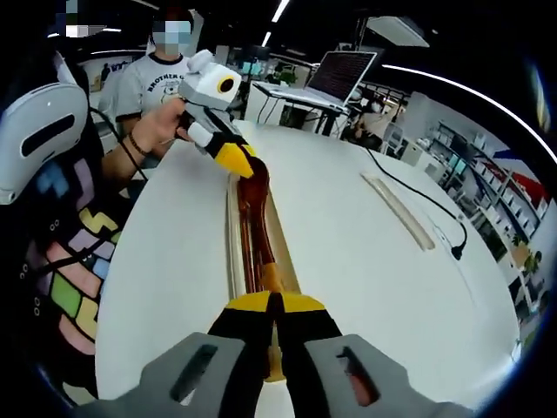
What is the depth value of the surface at [314, 256]? 19.3cm
Need depth of the surface at [298, 176] from the camera. 32.1cm
Please compare the surface at [177, 305] and the surface at [417, 117] and say which is nearer to the camera. The surface at [177, 305]
In this picture, how far from the camera is the surface at [359, 141]? 210.5cm
Estimate depth: the surface at [418, 252]. 24.0cm
